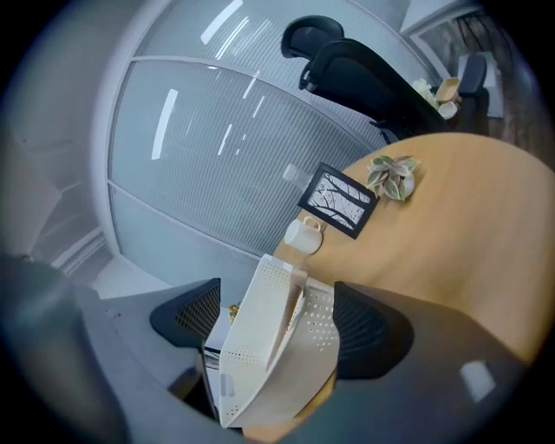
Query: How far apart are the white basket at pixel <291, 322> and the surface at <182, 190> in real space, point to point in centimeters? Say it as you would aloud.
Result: Ninety-five centimetres.
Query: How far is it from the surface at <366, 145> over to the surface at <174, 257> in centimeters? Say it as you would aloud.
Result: One hundred seventy-five centimetres.
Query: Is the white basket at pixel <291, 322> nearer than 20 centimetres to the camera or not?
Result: Yes.
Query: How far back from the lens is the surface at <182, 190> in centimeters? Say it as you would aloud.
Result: Seventy-six centimetres.
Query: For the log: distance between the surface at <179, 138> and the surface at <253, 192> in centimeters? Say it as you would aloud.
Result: Fifty-seven centimetres.
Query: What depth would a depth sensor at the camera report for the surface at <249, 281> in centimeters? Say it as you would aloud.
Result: One hundred fifteen centimetres.
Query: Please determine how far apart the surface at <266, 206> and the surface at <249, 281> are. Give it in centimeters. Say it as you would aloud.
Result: Seventy-six centimetres.
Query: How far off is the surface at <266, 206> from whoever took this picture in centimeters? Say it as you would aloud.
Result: Eighty-two centimetres.
